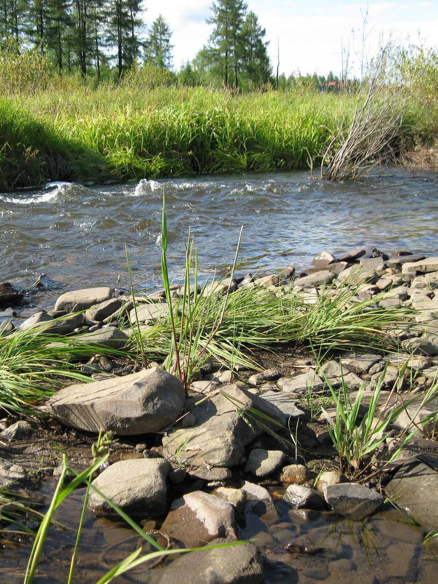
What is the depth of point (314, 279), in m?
4.457
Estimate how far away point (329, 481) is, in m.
1.887
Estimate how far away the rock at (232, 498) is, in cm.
181.2
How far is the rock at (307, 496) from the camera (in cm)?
181.6
